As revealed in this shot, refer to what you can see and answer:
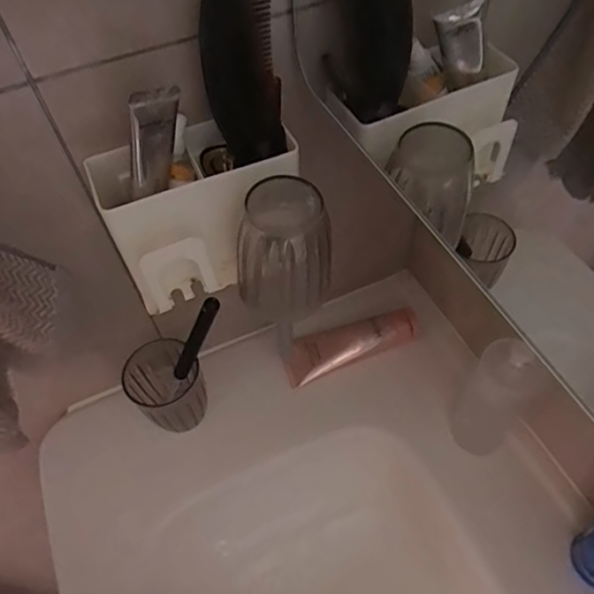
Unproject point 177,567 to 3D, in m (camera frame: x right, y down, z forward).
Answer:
(-0.118, 0.266, 0.509)

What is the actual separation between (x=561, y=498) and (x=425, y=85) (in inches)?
16.54

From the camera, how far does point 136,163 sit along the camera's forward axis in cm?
33.6

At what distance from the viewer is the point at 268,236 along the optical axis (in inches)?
13.25

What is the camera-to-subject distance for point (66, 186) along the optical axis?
389mm

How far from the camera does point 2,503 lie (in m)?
0.675

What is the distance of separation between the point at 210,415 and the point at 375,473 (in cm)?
19.0

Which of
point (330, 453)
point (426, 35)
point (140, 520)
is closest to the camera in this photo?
point (426, 35)

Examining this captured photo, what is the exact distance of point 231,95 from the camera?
355 mm

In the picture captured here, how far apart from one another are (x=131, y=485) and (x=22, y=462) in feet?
0.708

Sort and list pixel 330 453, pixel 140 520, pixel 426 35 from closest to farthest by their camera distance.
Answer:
1. pixel 426 35
2. pixel 140 520
3. pixel 330 453

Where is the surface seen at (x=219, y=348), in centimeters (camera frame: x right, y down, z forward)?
(-9.3, 6.2, 62.1)

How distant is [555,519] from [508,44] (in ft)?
1.507

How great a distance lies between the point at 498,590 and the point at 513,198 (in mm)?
443

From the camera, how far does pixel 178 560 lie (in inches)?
20.07

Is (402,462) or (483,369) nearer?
(483,369)

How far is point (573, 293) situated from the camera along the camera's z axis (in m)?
0.591

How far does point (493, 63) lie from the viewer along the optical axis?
1.320 ft

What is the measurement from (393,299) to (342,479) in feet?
0.789

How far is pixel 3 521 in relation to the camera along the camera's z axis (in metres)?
0.697

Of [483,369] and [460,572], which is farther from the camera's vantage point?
[460,572]

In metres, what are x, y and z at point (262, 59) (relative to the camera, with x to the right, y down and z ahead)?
(-0.024, -0.160, 0.349)
